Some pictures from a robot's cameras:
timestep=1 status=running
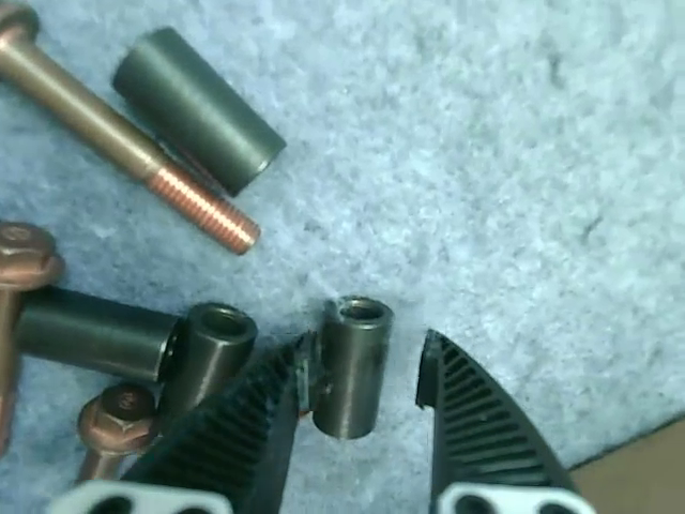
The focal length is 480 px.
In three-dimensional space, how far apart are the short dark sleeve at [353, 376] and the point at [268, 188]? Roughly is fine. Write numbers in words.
five centimetres

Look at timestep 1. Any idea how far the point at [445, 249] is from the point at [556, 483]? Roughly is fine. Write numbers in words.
six centimetres

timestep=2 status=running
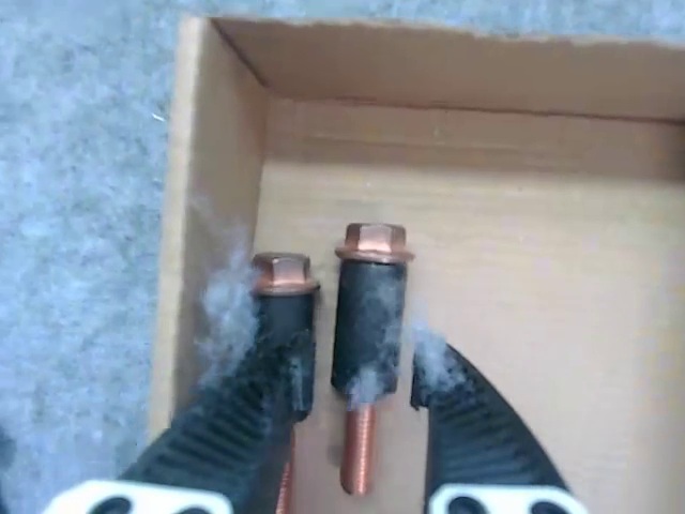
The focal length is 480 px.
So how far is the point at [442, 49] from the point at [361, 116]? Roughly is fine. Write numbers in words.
four centimetres

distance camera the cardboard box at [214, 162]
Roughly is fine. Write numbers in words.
ten centimetres

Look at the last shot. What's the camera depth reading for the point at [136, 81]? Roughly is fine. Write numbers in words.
fourteen centimetres

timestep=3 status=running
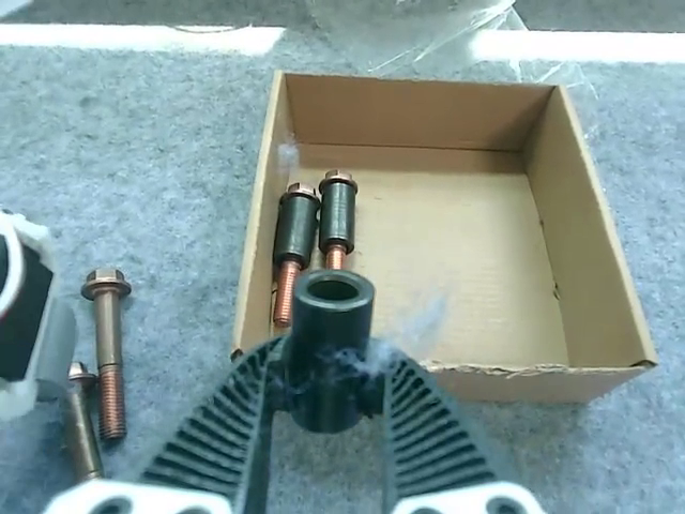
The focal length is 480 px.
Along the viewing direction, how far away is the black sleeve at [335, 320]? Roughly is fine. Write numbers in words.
eleven centimetres

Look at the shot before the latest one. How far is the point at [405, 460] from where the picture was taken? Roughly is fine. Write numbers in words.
fourteen centimetres

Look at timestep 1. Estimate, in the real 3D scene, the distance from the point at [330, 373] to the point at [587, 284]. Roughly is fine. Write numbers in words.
seven centimetres

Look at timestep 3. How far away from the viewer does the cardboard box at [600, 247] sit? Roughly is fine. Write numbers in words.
twenty-one centimetres

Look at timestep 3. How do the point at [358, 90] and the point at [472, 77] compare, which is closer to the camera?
the point at [358, 90]

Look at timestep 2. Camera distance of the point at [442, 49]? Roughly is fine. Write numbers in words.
ten centimetres

